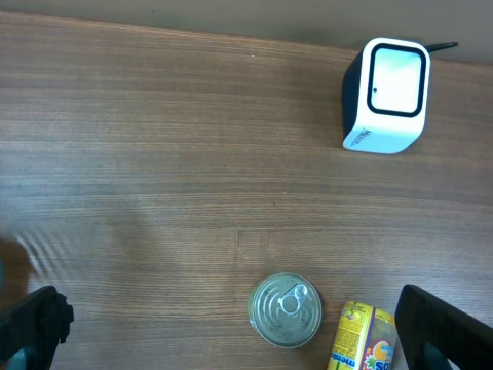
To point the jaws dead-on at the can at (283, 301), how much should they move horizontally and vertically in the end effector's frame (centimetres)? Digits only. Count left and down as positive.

-5.7, 19.2

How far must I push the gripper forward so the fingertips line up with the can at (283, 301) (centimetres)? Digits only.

19.1

